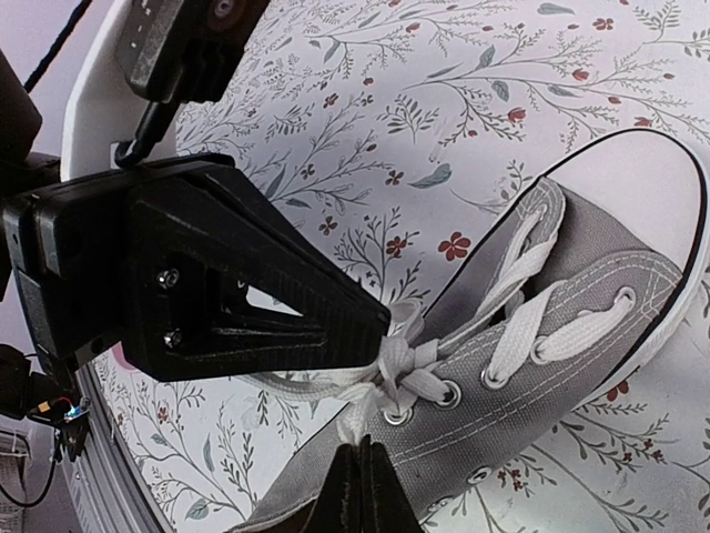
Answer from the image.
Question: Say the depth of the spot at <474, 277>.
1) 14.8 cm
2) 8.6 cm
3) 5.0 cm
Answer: 1

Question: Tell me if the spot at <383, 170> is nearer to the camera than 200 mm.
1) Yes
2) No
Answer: 2

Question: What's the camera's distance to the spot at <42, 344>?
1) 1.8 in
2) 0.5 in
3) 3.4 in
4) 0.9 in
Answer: 3

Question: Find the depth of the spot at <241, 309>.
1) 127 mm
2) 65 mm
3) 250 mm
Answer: 1

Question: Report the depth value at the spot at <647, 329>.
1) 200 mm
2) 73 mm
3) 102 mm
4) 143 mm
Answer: 3

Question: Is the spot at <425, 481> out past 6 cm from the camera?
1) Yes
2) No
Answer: 1

